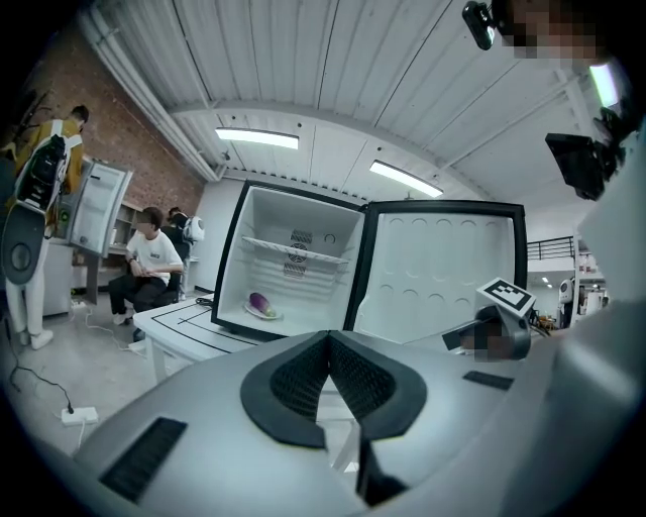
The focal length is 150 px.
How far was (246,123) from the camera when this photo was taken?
1702 mm

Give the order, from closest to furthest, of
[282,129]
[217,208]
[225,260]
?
1. [225,260]
2. [282,129]
3. [217,208]

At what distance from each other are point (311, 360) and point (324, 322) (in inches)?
20.94

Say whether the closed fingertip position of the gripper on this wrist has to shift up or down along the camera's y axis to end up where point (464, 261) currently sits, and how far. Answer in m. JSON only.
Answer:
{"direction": "up", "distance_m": 0.045}

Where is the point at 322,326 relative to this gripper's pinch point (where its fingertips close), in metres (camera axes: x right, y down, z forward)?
(-0.016, 0.204, 0.426)

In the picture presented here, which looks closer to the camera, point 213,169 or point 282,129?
point 282,129

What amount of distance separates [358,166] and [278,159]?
1.522 meters

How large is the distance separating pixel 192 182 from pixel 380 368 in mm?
4156

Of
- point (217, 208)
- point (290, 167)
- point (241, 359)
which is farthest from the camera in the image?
point (217, 208)

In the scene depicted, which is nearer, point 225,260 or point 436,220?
point 436,220

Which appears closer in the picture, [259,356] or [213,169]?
[259,356]

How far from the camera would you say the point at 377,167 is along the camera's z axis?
71.49 inches

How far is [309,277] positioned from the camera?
655 mm

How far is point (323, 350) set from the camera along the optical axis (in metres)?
0.097

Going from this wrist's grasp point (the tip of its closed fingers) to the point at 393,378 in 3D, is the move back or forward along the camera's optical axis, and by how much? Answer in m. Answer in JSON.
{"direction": "back", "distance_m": 0.058}

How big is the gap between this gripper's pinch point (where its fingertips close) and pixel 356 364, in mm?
36

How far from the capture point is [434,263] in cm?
31.7

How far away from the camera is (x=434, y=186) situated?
1870mm

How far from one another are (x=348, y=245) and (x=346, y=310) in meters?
0.226

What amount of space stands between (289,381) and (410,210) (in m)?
0.435

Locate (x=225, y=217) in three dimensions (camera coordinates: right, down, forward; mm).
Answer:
(-2303, -925, 3127)

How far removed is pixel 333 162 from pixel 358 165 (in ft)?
1.445

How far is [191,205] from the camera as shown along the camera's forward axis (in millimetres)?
2693

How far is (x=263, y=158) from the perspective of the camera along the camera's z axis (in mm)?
2559

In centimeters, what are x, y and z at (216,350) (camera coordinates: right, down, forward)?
(-28.0, 24.3, 31.0)

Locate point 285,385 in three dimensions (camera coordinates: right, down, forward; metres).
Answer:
(-0.020, 0.064, 0.062)

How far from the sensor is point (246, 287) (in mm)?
578
